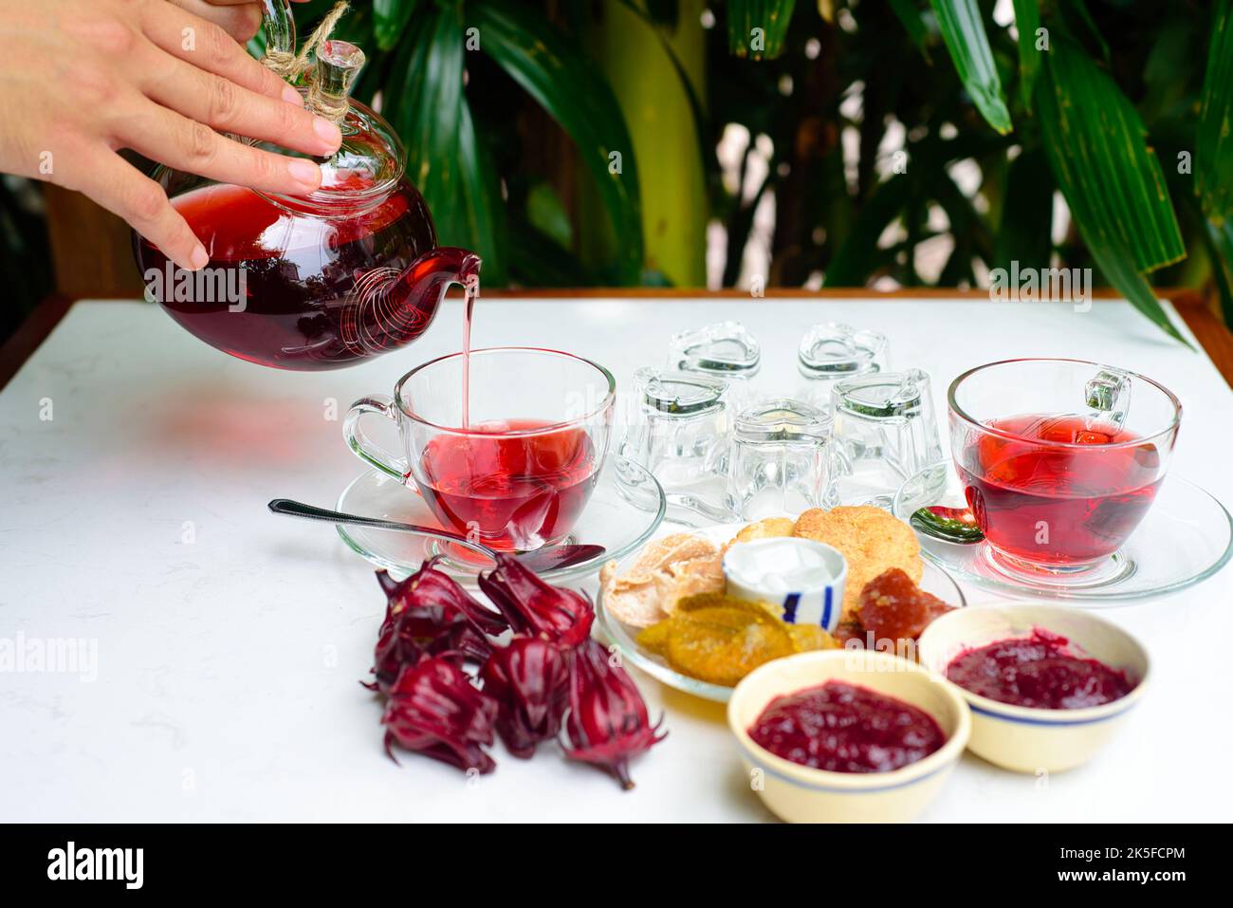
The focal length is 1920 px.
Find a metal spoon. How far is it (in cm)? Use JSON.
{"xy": [432, 533], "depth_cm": 81.7}
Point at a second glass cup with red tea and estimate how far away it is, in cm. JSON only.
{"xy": [496, 440], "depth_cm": 81.2}
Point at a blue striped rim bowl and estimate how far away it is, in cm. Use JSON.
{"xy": [849, 786], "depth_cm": 64.9}
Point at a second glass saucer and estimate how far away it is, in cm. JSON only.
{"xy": [590, 527], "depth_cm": 85.6}
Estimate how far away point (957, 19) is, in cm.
103.3
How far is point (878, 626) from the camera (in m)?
0.738
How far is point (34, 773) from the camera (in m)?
0.718
